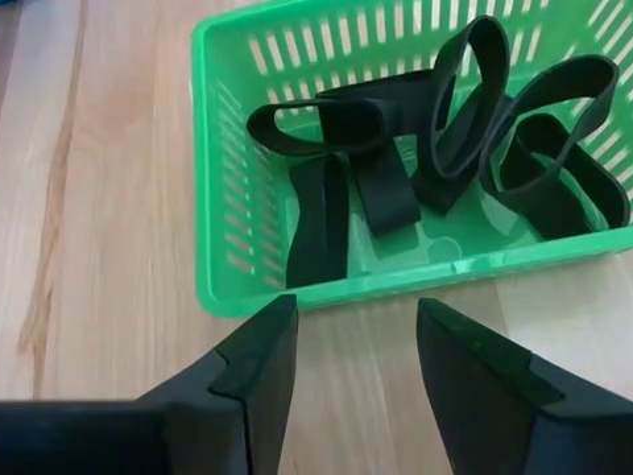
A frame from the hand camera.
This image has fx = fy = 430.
Operator: Say which is more distant from the camera: the spot at (54,330) or the spot at (243,264).
Robot: the spot at (54,330)
Operator: What is the distance between the camera and the spot at (27,221)? Report lengths in cm.
Robot: 21.1 centimetres
Operator: Find the depth of the spot at (190,23). Report lengths in cm.
Robot: 24.3 centimetres
Operator: Let me know the depth of the spot at (387,346). Report lengths in cm.
Robot: 15.7 centimetres
Operator: I'd like the distance from the camera to the spot at (66,261). Report lengths in cm.
Robot: 19.7 centimetres
Operator: Say the depth of the spot at (413,347). Report lengths in cm.
Robot: 15.5 centimetres
Operator: Not the pixel distance, the real one: how far is the spot at (387,346) from the spot at (413,347)? Report lengths in cm.
Robot: 1.0 centimetres
Operator: Estimate the distance that separates the spot at (27,221) and the spot at (243,264). Report lengths in cm.
Robot: 14.0 centimetres
